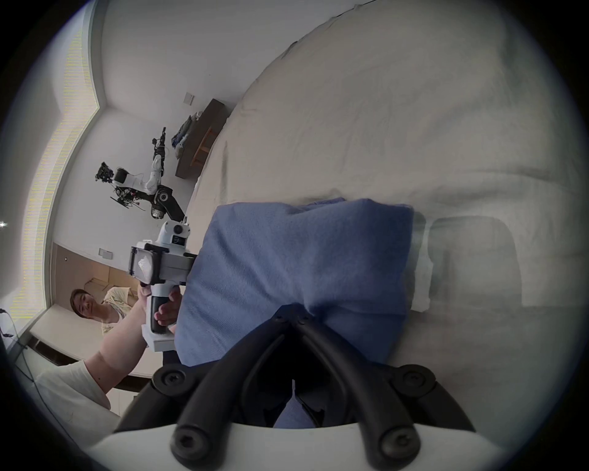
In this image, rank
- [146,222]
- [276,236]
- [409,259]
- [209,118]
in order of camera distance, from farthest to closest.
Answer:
[146,222] > [209,118] > [276,236] > [409,259]

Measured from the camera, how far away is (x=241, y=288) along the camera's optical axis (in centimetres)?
14.5

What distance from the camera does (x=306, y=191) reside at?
0.492 feet

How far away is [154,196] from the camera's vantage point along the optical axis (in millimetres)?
1257

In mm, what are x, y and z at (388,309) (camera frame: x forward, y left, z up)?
(75, -48, -37)

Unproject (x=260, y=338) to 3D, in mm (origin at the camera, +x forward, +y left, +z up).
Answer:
(72, 16, -48)

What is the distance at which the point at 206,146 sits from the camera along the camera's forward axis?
52.35 inches

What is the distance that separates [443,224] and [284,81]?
51.5 cm

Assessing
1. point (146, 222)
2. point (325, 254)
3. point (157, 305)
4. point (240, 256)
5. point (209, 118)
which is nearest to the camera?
point (325, 254)

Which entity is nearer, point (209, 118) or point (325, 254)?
point (325, 254)

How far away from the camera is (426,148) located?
77 millimetres

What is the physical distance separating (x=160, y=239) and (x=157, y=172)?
55.78 inches

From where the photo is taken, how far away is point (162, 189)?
4.245 feet

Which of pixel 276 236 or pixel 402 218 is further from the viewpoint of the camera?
pixel 276 236

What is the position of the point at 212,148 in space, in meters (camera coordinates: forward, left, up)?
(0.968, 0.532, 0.568)

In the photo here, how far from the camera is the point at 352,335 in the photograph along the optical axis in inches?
2.95

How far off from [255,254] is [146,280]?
0.17 metres

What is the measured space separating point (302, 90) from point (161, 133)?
2.56 metres

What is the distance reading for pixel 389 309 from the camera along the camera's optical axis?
0.247 ft

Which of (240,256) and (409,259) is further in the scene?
(240,256)

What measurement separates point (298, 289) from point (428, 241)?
0.272 ft

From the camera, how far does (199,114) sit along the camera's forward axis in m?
1.32

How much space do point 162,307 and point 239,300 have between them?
0.19 meters
